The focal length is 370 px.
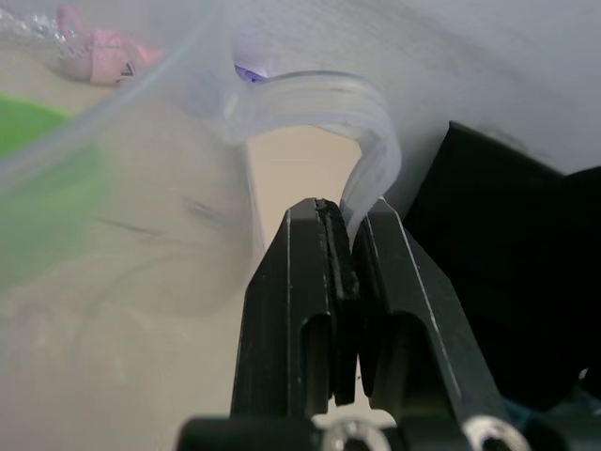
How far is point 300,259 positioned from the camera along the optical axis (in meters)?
0.064

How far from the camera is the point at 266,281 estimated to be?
0.063 m

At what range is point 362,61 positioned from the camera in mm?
649

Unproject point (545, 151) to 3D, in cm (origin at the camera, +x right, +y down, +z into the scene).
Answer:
(57.0, -16.5, 84.7)

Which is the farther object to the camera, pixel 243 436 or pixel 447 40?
pixel 447 40

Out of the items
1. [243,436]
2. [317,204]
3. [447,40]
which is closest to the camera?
[243,436]

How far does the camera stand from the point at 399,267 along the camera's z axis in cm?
6.2

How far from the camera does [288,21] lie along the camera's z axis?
0.579 m

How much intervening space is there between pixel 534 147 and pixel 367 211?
0.943 metres

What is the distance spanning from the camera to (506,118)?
0.795 metres

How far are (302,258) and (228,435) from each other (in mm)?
29

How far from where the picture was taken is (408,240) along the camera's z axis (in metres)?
0.068

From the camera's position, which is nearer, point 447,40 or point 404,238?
point 404,238

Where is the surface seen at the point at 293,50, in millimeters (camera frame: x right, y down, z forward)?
(-12, -286, 606)

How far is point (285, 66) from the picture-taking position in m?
0.620

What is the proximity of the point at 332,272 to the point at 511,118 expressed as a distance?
2.936ft

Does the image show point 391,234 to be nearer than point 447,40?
Yes

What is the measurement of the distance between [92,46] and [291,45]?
29.9 cm

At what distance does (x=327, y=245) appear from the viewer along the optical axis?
0.067 metres

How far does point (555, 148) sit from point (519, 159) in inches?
5.15

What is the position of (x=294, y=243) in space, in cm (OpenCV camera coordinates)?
(-0.1, 0.4, 6.6)

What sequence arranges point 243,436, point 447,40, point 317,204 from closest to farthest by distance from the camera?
1. point 243,436
2. point 317,204
3. point 447,40
